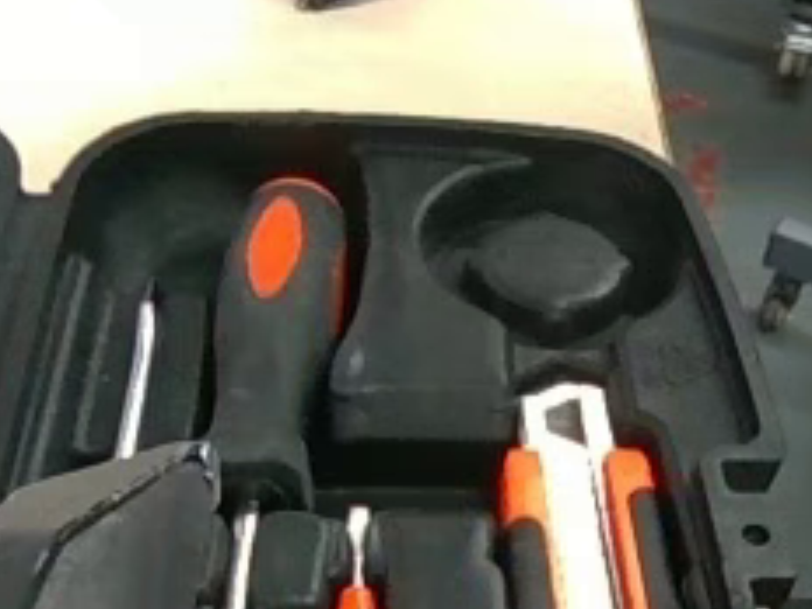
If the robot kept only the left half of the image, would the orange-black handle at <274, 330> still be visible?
Yes
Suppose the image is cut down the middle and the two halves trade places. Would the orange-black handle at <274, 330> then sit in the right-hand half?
Yes
